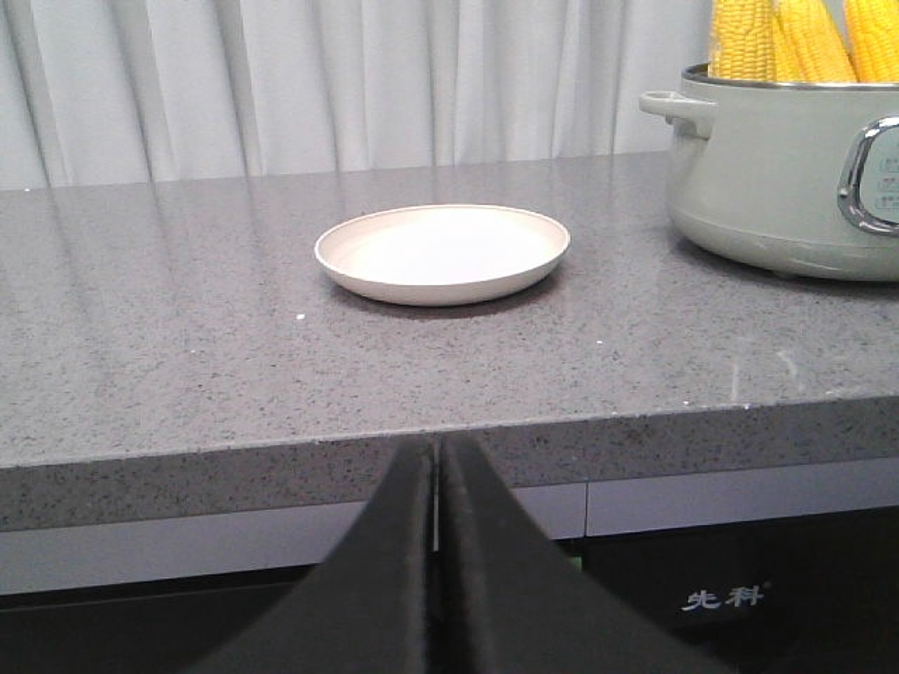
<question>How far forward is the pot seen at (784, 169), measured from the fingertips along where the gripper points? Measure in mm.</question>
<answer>351 mm</answer>
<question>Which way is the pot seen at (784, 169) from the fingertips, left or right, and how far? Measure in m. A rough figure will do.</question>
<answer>right: 0.23 m</answer>
